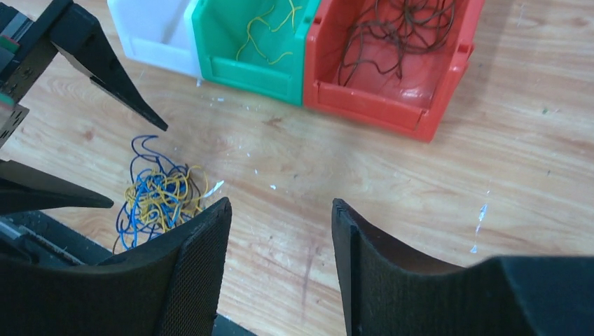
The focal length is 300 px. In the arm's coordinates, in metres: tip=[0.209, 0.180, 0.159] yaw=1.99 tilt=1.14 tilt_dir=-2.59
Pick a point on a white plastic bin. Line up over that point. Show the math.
White plastic bin: pixel (153, 21)
Spot straight below the gripper: (330, 225)
Error right in the picture: about -0.210 m
Error up in the picture: about 0.253 m
Picture right, in the arm's axes = (cos(yaw), sin(yaw)) = (cos(1.99), sin(1.99)) = (-0.407, 0.913)
Picture up, in the arm's axes = (-sin(yaw), cos(yaw)) = (-0.913, -0.407)
Move = error right * picture right + error up * picture up = -0.210 * (-0.407, 0.913) + 0.253 * (-0.913, -0.407) = (-0.146, -0.295) m
Target = tip + move = (0.209, 0.180) + (-0.146, -0.295) = (0.063, -0.115) m
Length of the move = sqrt((-0.146)^2 + (-0.295)^2) = 0.329 m
Lined up to begin with (within 0.02 m)? 0.329 >= 0.02, so no
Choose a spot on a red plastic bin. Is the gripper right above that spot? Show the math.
Red plastic bin: pixel (401, 105)
Spot straight below the gripper: (330, 225)
Error right in the picture: about 0.069 m
Error up in the picture: about 0.093 m
Picture right, in the arm's axes = (cos(yaw), sin(yaw)) = (cos(1.99), sin(1.99)) = (-0.407, 0.913)
Picture up, in the arm's axes = (-sin(yaw), cos(yaw)) = (-0.913, -0.407)
Move = error right * picture right + error up * picture up = 0.069 * (-0.407, 0.913) + 0.093 * (-0.913, -0.407) = (-0.113, 0.025) m
Target = tip + move = (0.209, 0.180) + (-0.113, 0.025) = (0.096, 0.205) m
Length of the move = sqrt((-0.113)^2 + 0.025^2) = 0.116 m
Lined up (within 0.02 m)? 0.116 >= 0.02, so no
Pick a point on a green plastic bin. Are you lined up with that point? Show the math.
Green plastic bin: pixel (221, 17)
Spot straight below the gripper: (330, 225)
Error right in the picture: about -0.097 m
Error up in the picture: about 0.209 m
Picture right, in the arm's axes = (cos(yaw), sin(yaw)) = (cos(1.99), sin(1.99)) = (-0.407, 0.913)
Picture up, in the arm's axes = (-sin(yaw), cos(yaw)) = (-0.913, -0.407)
Move = error right * picture right + error up * picture up = -0.097 * (-0.407, 0.913) + 0.209 * (-0.913, -0.407) = (-0.151, -0.174) m
Target = tip + move = (0.209, 0.180) + (-0.151, -0.174) = (0.058, 0.006) m
Length of the move = sqrt((-0.151)^2 + (-0.174)^2) = 0.230 m
Lined up (within 0.02 m)? 0.230 >= 0.02, so no
